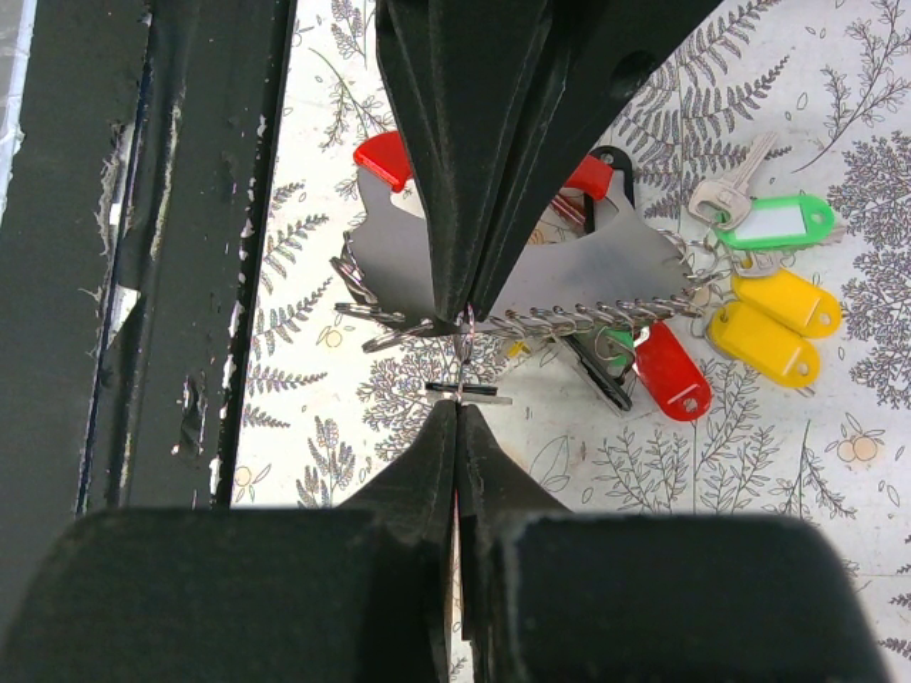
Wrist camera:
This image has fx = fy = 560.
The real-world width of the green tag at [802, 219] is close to 22 millimetres.
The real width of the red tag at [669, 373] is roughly 21 millimetres.
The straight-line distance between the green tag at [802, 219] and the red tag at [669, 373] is 88 millimetres.
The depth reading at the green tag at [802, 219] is 235 millimetres.
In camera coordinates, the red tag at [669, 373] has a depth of 231 millimetres.
